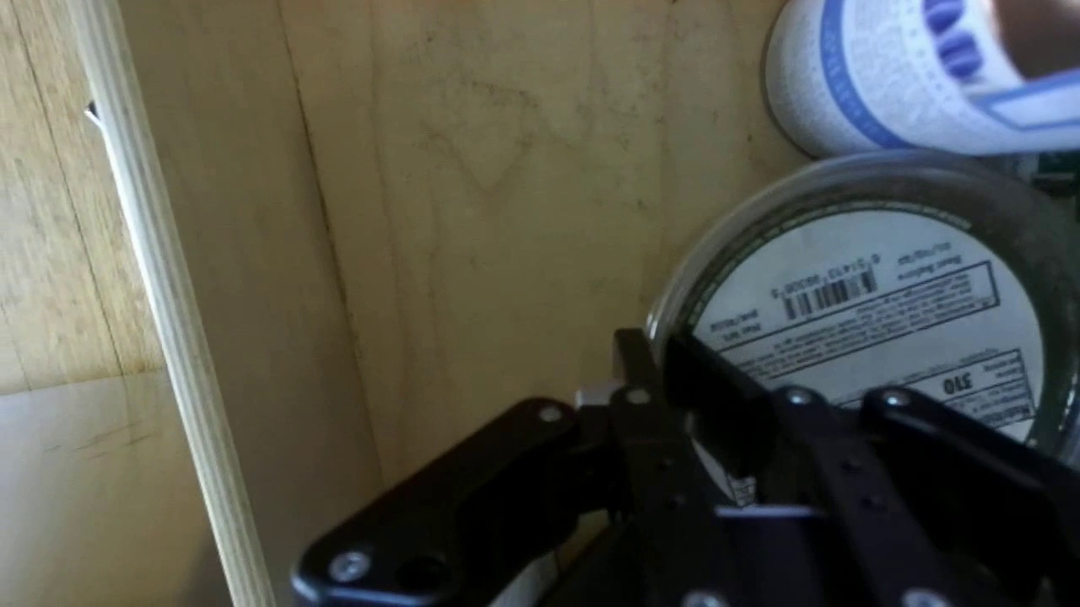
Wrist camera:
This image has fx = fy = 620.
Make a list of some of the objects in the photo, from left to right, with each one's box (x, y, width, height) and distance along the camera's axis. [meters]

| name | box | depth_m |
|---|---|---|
| wooden drawer | [70, 0, 734, 604] | 0.235 |
| white cylindrical container | [765, 0, 315, 156] | 0.151 |

